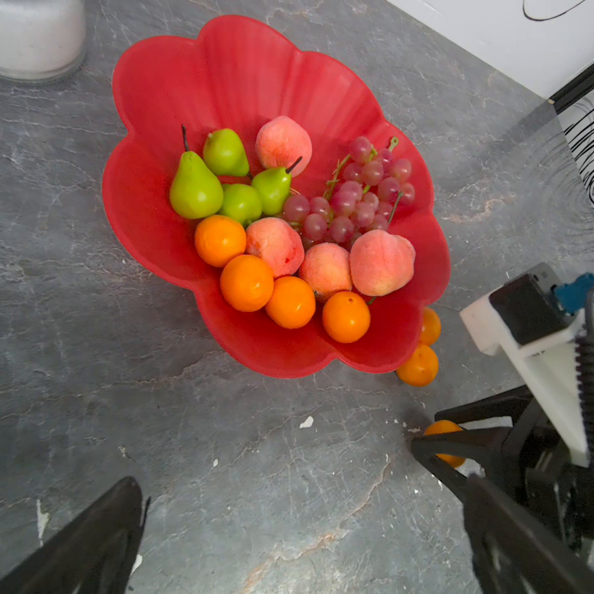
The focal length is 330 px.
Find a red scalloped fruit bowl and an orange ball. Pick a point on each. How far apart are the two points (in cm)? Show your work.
Red scalloped fruit bowl: at (236, 77), depth ≈ 25.1 cm
Orange ball: at (246, 281), depth ≈ 19.3 cm
Offset in the image plane ≈ 14.8 cm
Depth offset = 25.1 - 19.3 = 5.8 cm
Straight-line distance = √(offset in the image plane² + depth offset²) = √(14.8² + 5.8²) = 15.9 cm
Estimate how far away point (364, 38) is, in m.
0.412
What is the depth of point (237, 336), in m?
0.179
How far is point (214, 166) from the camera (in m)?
0.231
